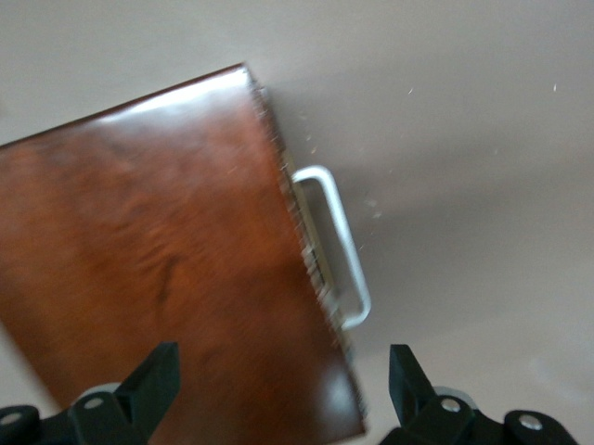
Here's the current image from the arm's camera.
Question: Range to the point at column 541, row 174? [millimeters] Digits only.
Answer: 491

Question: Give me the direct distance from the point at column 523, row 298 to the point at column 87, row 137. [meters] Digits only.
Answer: 0.600

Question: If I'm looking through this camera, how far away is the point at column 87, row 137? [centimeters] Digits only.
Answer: 25.0

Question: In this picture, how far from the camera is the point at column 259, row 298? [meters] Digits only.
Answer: 0.293

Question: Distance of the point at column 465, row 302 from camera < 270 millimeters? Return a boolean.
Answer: False

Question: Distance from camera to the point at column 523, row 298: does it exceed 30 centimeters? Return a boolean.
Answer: True

